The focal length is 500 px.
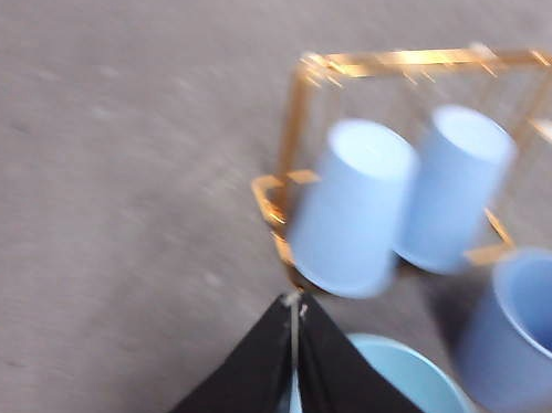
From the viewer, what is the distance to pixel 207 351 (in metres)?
0.382

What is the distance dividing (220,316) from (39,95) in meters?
0.319

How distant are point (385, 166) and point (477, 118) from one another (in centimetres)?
10.1

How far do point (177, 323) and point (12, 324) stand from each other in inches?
4.57

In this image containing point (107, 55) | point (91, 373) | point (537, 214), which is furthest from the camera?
point (107, 55)

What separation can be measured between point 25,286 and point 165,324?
110mm

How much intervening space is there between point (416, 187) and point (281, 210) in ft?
0.406

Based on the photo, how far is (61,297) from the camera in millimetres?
395

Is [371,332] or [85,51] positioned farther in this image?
[85,51]

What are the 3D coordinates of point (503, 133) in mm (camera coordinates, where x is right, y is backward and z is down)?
(167, -362, -54)

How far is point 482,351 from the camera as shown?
364mm

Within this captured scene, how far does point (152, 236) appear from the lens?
442 millimetres

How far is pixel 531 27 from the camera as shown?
80.4 cm

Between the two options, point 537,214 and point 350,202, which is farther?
point 537,214

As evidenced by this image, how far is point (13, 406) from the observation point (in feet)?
1.120

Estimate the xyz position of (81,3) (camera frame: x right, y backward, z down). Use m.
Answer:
(-0.253, -0.659, -0.265)

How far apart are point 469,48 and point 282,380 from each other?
74.6 cm

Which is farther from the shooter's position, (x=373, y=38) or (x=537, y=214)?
(x=373, y=38)

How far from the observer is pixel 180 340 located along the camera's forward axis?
385 mm

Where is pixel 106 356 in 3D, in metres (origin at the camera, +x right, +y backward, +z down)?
(-0.121, -0.370, 0.107)

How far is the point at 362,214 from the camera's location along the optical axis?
33.0 cm

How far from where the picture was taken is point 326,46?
67.9 centimetres

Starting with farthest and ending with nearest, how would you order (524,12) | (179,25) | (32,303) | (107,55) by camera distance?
(524,12), (179,25), (107,55), (32,303)
